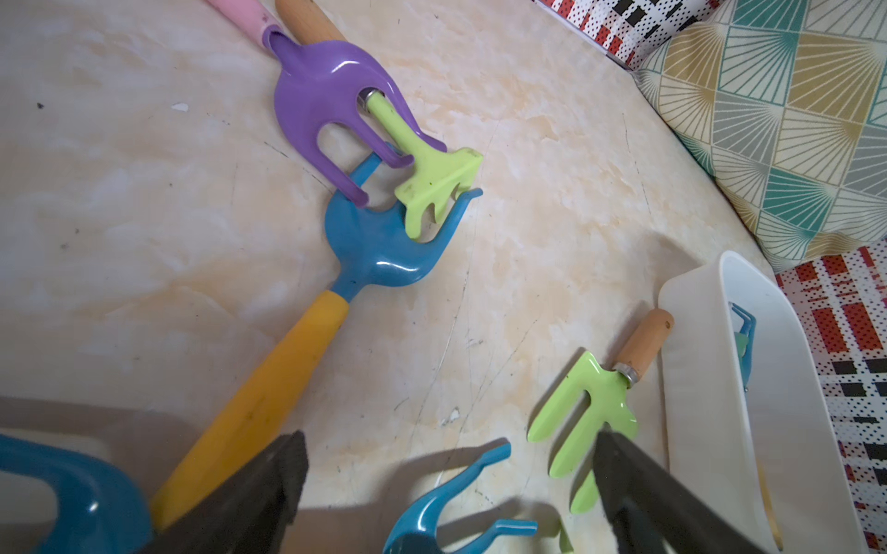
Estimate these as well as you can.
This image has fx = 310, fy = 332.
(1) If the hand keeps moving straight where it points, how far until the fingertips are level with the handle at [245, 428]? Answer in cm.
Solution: The handle at [245, 428] is 2.4 centimeters ahead.
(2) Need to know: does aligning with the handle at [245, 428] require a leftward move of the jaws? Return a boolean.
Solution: true
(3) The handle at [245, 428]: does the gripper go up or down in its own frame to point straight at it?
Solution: Move down.
